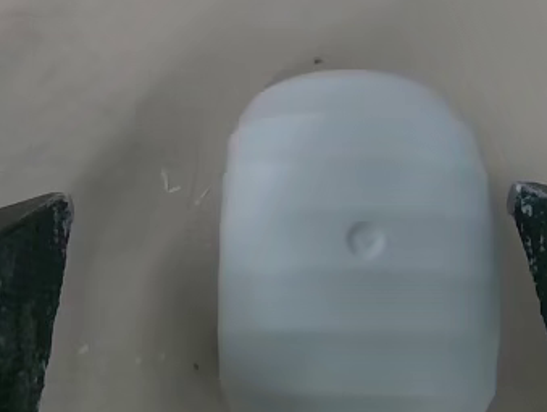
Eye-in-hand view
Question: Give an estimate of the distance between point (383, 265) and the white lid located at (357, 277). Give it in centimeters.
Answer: 0.4 cm

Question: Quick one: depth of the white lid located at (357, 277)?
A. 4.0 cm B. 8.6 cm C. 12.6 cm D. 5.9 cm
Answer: B

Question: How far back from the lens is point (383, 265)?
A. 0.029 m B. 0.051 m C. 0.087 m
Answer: C

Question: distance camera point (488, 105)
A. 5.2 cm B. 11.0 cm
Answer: B

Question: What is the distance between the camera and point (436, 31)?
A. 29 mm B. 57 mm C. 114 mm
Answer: C

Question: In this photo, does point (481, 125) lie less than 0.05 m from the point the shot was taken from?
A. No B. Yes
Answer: A

